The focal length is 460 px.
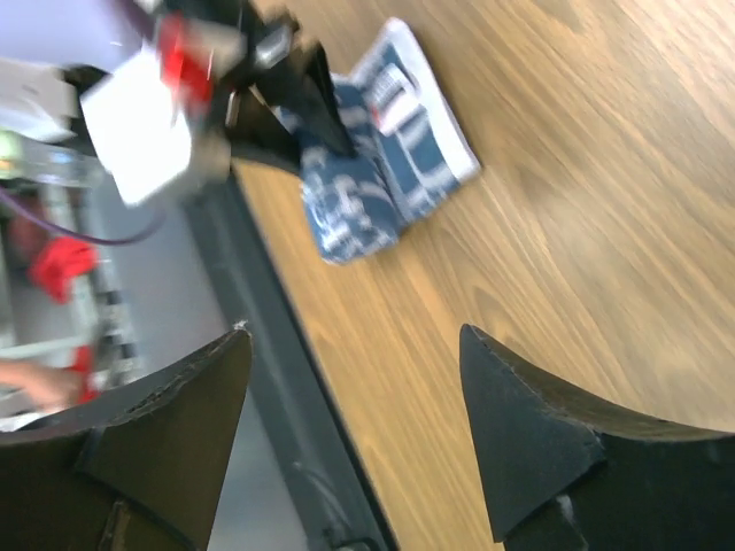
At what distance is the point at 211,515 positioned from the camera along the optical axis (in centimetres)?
11.3

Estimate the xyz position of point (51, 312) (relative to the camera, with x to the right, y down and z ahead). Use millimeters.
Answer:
(-1579, 168, 2225)

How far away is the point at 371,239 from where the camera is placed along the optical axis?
0.981ft

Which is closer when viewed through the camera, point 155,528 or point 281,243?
point 155,528

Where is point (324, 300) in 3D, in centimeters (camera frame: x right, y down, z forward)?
(-4.0, 1.9, 39.9)

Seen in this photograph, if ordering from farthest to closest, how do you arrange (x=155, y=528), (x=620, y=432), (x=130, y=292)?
(x=130, y=292) > (x=155, y=528) > (x=620, y=432)

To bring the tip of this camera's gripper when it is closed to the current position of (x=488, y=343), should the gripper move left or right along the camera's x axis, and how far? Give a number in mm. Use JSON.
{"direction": "right", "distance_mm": 37}

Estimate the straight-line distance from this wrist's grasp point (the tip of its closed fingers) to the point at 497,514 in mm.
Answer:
66

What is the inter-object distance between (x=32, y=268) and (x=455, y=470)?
264.2cm

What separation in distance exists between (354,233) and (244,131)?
8.9cm

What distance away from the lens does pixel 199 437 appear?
10.5 centimetres

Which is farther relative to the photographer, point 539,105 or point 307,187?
point 307,187

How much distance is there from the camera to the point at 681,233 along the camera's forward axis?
0.654ft

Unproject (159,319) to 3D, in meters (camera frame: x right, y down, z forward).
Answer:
(-0.339, 0.066, 0.727)

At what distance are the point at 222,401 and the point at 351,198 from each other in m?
0.189

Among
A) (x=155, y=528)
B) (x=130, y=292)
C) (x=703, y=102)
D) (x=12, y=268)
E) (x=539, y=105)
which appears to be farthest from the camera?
(x=12, y=268)

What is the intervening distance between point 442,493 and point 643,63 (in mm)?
287

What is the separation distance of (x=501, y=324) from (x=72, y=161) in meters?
0.855

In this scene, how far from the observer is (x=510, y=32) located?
0.808 feet

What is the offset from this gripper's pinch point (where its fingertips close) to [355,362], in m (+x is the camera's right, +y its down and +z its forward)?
(-0.007, 0.050, 0.228)

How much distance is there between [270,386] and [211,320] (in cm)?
14.7

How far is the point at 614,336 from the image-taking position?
225 mm

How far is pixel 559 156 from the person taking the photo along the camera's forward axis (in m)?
0.235

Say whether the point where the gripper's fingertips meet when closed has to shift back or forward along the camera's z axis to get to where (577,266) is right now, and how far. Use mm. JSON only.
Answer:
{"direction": "forward", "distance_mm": 86}

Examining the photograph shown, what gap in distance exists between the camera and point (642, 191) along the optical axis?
209 millimetres

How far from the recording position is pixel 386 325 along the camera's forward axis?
13.60 inches
